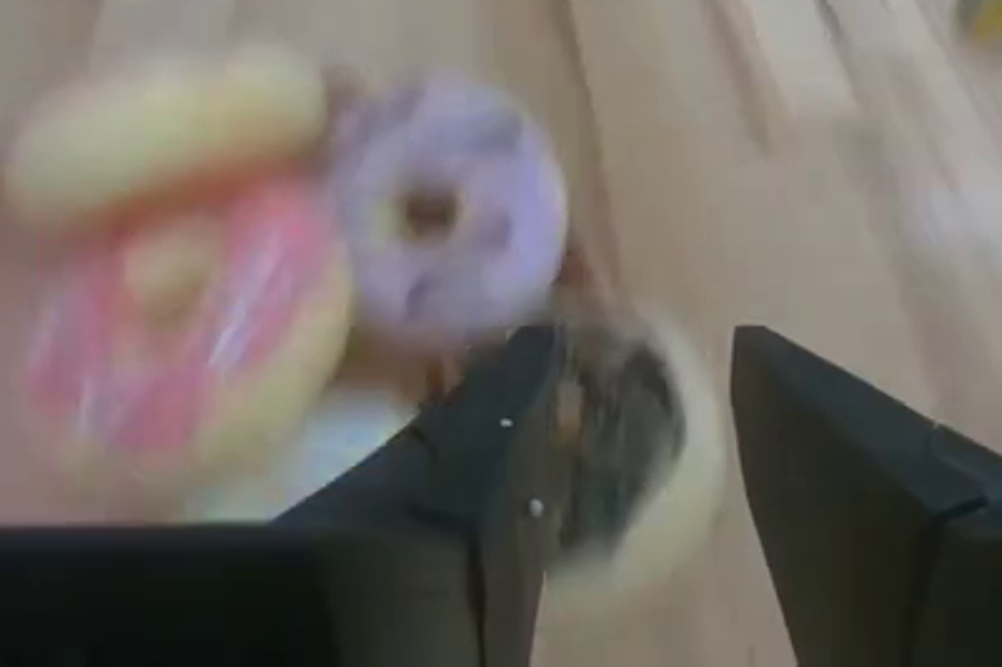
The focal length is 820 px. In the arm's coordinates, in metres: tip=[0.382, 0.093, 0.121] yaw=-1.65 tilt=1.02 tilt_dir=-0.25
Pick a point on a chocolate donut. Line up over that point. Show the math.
Chocolate donut: pixel (624, 430)
Going straight down, the gripper lands at: (489, 591)
Gap right in the image ≈ 0.017 m
Gap up in the image ≈ 0.019 m
Image right, in the arm's axes = (cos(yaw), sin(yaw)) = (cos(-1.65), sin(-1.65)) = (-0.079, -0.997)
Image up, in the arm's axes = (-sin(yaw), cos(yaw)) = (0.997, -0.079)
Move = gap right * image right + gap up * image up = 0.017 * (-0.079, -0.997) + 0.019 * (0.997, -0.079) = (0.018, -0.018) m
New position = tip + move = (0.382, 0.093) + (0.018, -0.018) = (0.400, 0.075) m
Distance to move = sqrt(0.018^2 + (-0.018)^2) = 0.025 m
Lined up before moving (within 0.02 m)? 0.025 >= 0.02, so no
